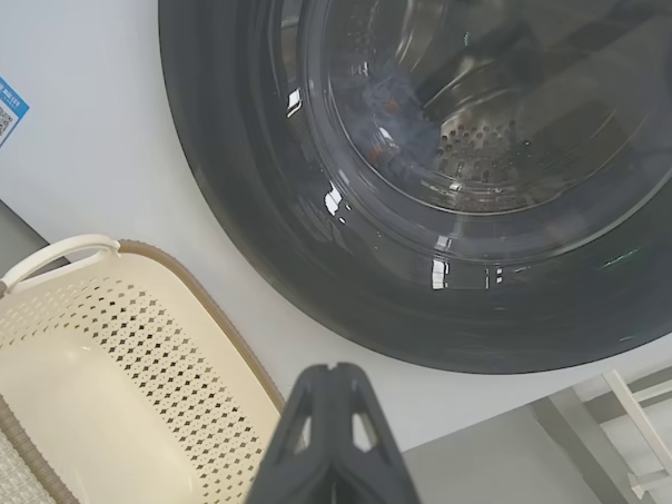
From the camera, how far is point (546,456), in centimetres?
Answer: 141.5
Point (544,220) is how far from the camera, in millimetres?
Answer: 461
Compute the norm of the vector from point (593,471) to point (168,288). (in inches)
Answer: 56.5
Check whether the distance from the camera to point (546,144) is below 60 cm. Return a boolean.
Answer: True
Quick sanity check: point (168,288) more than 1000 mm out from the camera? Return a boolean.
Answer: False
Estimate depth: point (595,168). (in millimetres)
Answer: 439
